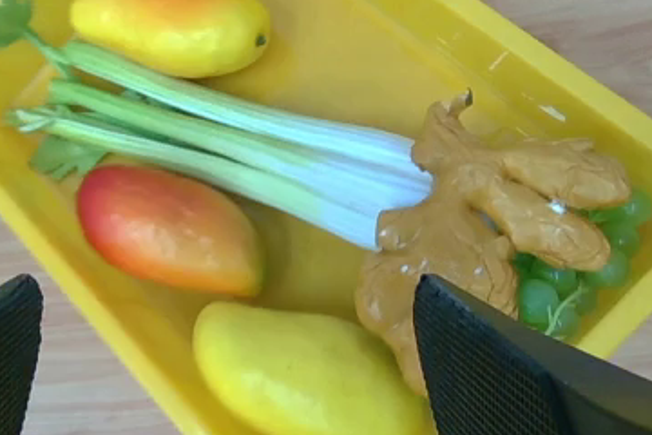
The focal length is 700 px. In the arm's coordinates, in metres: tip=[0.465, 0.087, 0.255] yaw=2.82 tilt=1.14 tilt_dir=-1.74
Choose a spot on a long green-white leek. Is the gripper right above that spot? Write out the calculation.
Long green-white leek: at (205, 116)
Where the gripper would land: (360, 346)
Error right in the image ≈ -0.084 m
Error up in the image ≈ 0.130 m
Image right, in the arm's axes = (cos(yaw), sin(yaw)) = (cos(2.82), sin(2.82)) = (-0.949, 0.316)
Image up, in the arm's axes = (-sin(yaw), cos(yaw)) = (-0.316, -0.949)
Move = error right · image right + error up · image up = -0.084 · (-0.949, 0.316) + 0.130 · (-0.316, -0.949) = (0.039, -0.150) m
New position = tip + move = (0.465, 0.087) + (0.039, -0.150) = (0.504, -0.063) m
Length of the move = √(0.039² + (-0.150)²) = 0.155 m
Lined up (within 0.02 m)? 0.155 ≥ 0.02, so no
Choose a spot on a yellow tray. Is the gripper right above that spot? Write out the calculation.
Yellow tray: at (332, 26)
Where the gripper would land: (360, 346)
Error right in the image ≈ -0.015 m
Error up in the image ≈ 0.189 m
Image right, in the arm's axes = (cos(yaw), sin(yaw)) = (cos(2.82), sin(2.82)) = (-0.949, 0.316)
Image up, in the arm's axes = (-sin(yaw), cos(yaw)) = (-0.316, -0.949)
Move = error right · image right + error up · image up = -0.015 · (-0.949, 0.316) + 0.189 · (-0.316, -0.949) = (-0.045, -0.184) m
New position = tip + move = (0.465, 0.087) + (-0.045, -0.184) = (0.420, -0.097) m
Length of the move = √((-0.045)² + (-0.184)²) = 0.189 m
Lined up (within 0.02 m)? 0.189 ≥ 0.02, so no
